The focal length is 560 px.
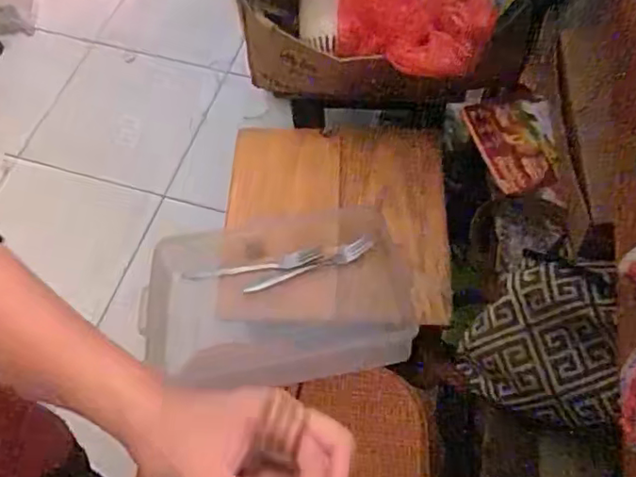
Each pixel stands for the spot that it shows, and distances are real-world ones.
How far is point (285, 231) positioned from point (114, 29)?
115.7 cm

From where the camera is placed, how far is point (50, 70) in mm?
1579

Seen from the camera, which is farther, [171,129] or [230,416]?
[171,129]

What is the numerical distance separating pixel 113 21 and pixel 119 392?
1508mm

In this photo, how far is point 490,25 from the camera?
615 mm

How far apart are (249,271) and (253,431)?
43.1 centimetres

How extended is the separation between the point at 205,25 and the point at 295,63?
91.5cm

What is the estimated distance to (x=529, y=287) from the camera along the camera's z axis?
59.5 cm

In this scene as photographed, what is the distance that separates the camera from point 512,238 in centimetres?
73.3

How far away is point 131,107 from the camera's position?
1.62 metres

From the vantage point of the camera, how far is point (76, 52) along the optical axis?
157.1cm

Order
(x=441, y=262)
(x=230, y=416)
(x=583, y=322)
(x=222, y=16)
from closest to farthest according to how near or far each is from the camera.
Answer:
(x=230, y=416)
(x=583, y=322)
(x=441, y=262)
(x=222, y=16)

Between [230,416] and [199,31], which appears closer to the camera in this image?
[230,416]

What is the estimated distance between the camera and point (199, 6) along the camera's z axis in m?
1.56

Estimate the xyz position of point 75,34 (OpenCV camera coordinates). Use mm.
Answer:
(-660, -557, 1555)

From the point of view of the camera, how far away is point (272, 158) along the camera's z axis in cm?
73.3

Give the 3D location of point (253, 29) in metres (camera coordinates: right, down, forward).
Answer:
(-0.081, -0.265, 0.716)

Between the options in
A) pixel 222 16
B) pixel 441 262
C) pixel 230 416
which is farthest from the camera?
pixel 222 16

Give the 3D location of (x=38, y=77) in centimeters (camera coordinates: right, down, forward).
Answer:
(-77.2, -44.4, 158.0)

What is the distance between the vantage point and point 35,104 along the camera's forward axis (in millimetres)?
1594

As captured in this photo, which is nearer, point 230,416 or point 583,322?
point 230,416

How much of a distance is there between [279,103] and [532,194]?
37.47 inches

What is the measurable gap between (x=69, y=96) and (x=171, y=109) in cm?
28.1
